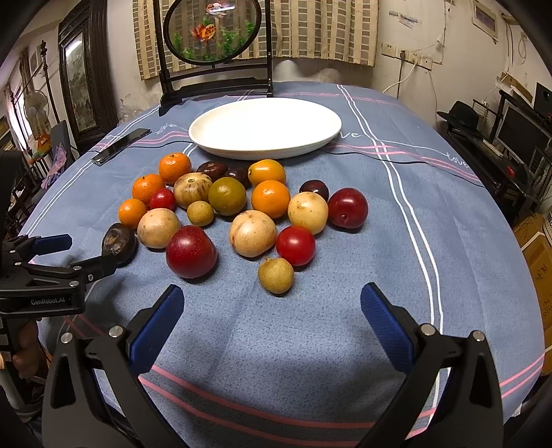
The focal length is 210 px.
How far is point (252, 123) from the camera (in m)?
0.37
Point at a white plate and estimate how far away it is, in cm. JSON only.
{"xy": [257, 128], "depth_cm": 35.4}
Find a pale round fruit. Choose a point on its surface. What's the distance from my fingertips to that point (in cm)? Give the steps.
Where the fingertips would meet: pixel (275, 283), depth ≈ 12.9 cm
Pale round fruit: pixel (307, 209), depth ≈ 17.2 cm
Forward = object depth − fingertip depth = 17.2 − 12.9 = 4.3 cm
Right of the fingertips ≈ 2.7 cm
Down from the fingertips ≈ -4.9 cm
Total distance = √(forward² + right² + down²) = √(4.3² + 2.7² + (-4.9)²) = 7.1 cm
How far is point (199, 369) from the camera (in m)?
0.11
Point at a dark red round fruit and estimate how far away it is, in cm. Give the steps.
Position in the image: (296, 244)
Edge pixels: (280, 232), (312, 257)
Apparent size = √((312 − 280)² + (257 − 232)²) = 41 px
Physical size ≈ 3.1 cm
Depth = focal length × physical size / apparent size = 210 × 3.1 / 41 = 15.9 cm
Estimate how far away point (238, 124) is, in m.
0.37
